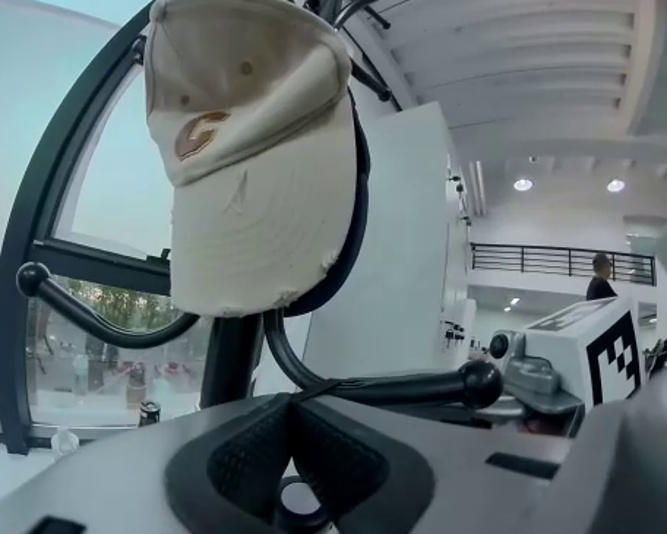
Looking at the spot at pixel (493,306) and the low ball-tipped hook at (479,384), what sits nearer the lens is the low ball-tipped hook at (479,384).
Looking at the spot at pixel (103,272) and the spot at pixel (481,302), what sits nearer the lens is the spot at pixel (103,272).
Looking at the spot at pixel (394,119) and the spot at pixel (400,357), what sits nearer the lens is the spot at pixel (400,357).
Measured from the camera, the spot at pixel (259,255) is 4 inches away.
